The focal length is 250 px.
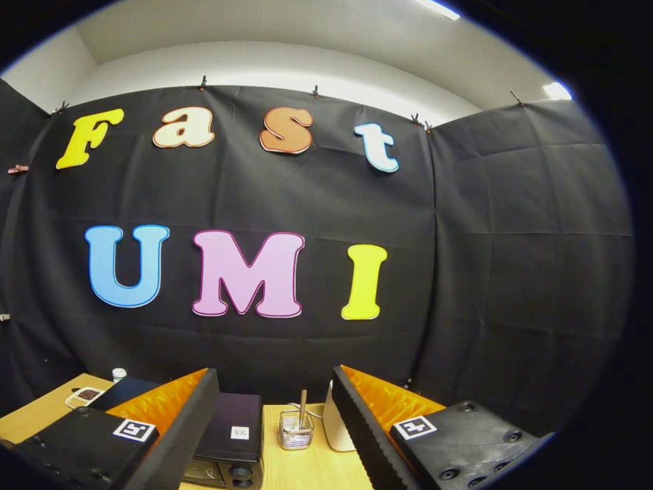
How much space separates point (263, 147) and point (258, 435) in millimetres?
973

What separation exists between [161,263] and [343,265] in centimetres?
62.9

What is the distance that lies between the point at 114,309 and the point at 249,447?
731mm

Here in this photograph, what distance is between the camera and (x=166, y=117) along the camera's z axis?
2.356 feet

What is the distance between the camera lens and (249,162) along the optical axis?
2.683ft

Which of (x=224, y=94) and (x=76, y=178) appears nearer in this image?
(x=76, y=178)

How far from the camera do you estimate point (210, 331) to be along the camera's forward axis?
70.9 centimetres

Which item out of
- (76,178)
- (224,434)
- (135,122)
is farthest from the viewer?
(135,122)

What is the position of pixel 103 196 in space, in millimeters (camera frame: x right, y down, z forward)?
(-788, -234, 619)

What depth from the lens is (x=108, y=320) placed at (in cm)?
58.3

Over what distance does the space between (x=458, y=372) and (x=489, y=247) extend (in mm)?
627

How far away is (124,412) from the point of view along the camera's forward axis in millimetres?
54

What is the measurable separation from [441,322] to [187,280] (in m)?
1.037

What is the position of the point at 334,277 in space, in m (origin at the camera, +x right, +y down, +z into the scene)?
(0.031, 0.129, 0.872)

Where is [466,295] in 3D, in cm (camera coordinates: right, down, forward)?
(61.6, 22.6, 93.7)

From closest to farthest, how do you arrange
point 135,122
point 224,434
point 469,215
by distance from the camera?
1. point 224,434
2. point 135,122
3. point 469,215

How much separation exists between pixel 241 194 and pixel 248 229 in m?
0.143

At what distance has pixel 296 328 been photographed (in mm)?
803

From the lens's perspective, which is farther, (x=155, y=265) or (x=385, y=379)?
(x=385, y=379)

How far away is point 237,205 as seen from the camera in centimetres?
79.0

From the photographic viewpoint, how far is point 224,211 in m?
0.774

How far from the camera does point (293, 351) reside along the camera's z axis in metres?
0.789
